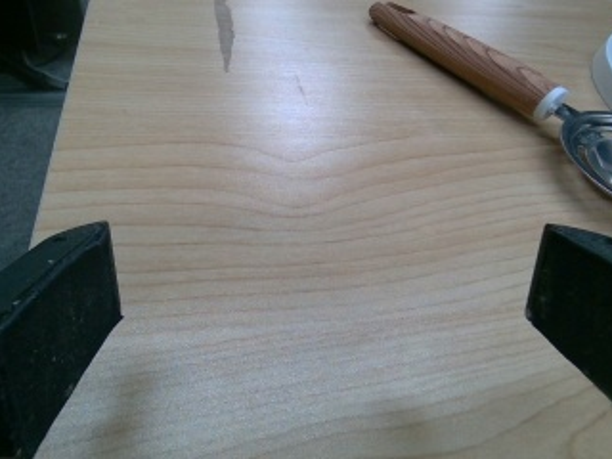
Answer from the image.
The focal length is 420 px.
Measured from the camera, the surface at 437,41 sits behind the surface at 54,375 by 17 cm.
The surface at 502,232 is at a depth of 16 cm.
The depth of the surface at 31,153 exceeds that of the surface at 572,199 by 82 cm.
From the surface at 437,41 to the surface at 435,326 it is 17 cm.
The camera is separated from the surface at 435,326 by 13 cm.
The surface at 228,280 has a depth from the camera of 13 cm.
